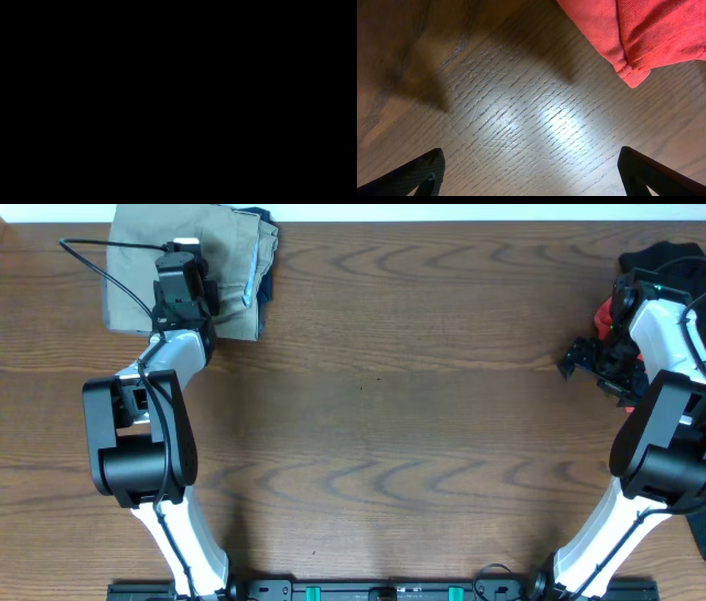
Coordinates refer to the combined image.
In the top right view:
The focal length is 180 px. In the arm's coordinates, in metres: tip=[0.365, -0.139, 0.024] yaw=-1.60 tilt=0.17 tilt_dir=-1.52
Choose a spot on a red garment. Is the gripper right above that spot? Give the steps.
Red garment: at (640, 38)
Where the gripper would land: (521, 126)
Offset right in the picture ≈ 0.064 m
Offset up in the picture ≈ 0.061 m
Picture right, in the arm's axes = (cos(yaw), sin(yaw)) = (cos(-1.60), sin(-1.60)) = (-0.029, -1.000)
Picture up, in the arm's axes = (-sin(yaw), cos(yaw)) = (1.000, -0.029)
Move = offset right · picture right + offset up · picture up = 0.064 · (-0.029, -1.000) + 0.061 · (1.000, -0.029) = (0.059, -0.066) m
Goal = tip + move = (0.365, -0.139) + (0.059, -0.066) = (0.424, -0.205) m
Length of the move = √(0.059² + (-0.066)²) = 0.089 m
Lined up (within 0.02 m)? 0.089 ≥ 0.02, so no
